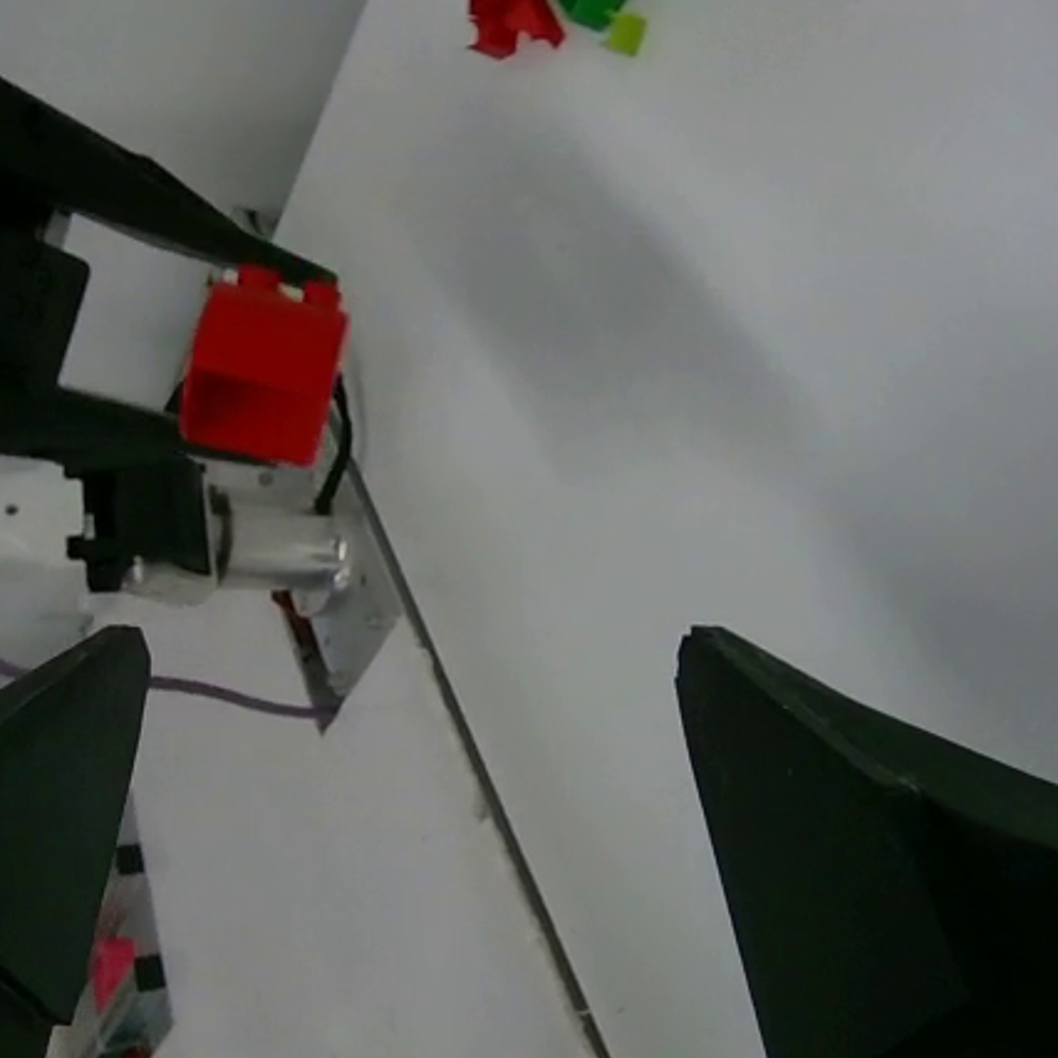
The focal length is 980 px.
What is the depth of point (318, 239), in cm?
69.8
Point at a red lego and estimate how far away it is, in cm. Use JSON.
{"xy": [266, 348], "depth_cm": 21.8}
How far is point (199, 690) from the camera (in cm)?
83.0
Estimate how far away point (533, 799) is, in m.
0.464
